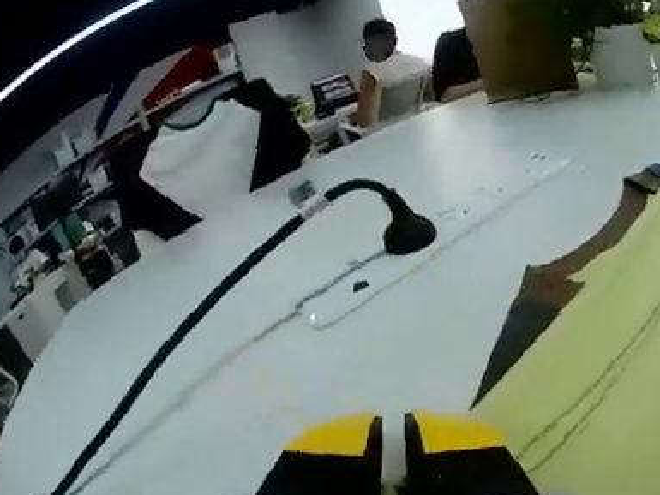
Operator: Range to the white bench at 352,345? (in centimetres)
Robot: 18.1 cm
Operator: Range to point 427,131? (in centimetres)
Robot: 62.9 cm
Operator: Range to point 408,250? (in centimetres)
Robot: 23.8 cm
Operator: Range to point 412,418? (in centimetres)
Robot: 9.9 cm
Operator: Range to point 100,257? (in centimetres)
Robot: 349.2 cm
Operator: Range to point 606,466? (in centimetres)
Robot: 6.5 cm
